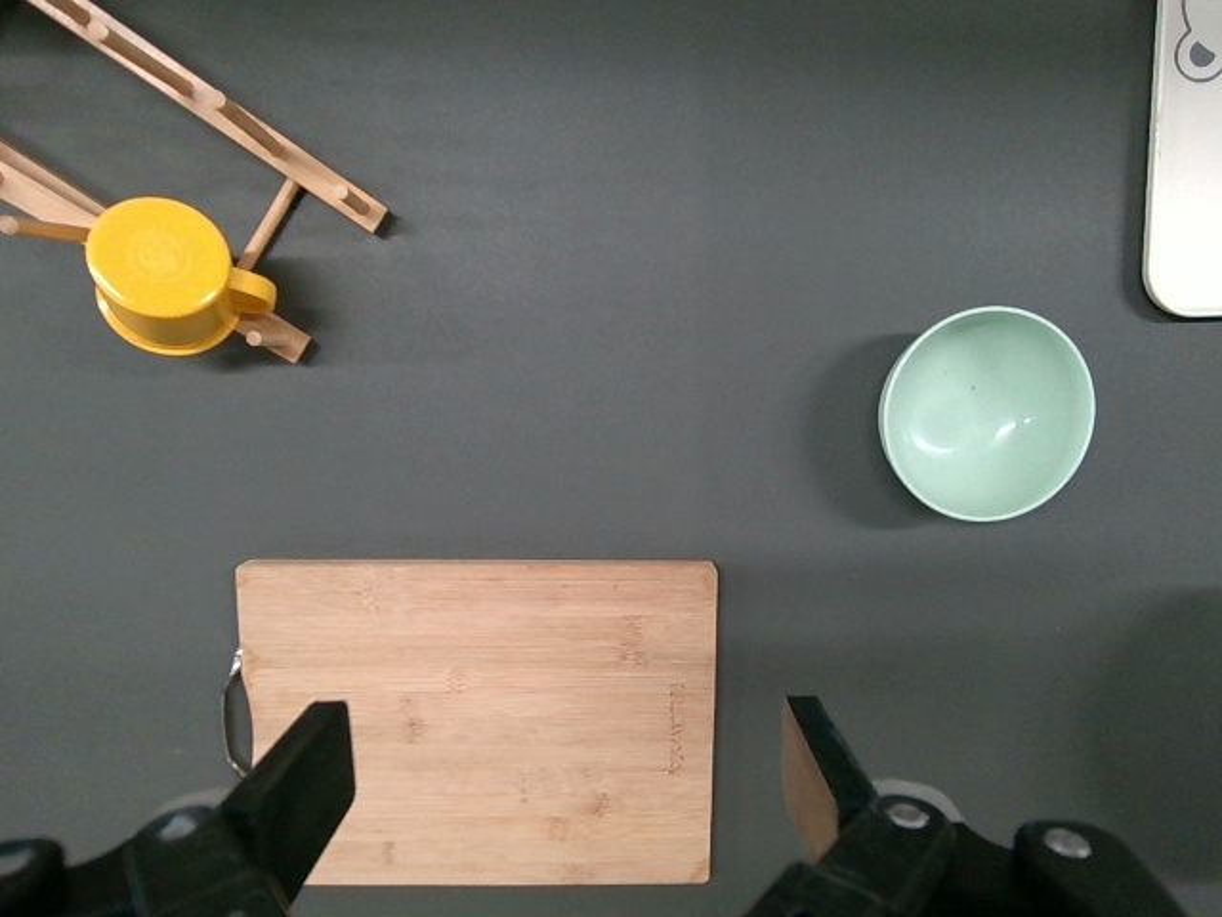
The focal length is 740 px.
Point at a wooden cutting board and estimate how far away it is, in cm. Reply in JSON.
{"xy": [527, 698], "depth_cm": 51.9}
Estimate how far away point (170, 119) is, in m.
0.477
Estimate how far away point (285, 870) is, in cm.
12.0
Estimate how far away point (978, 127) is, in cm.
49.0
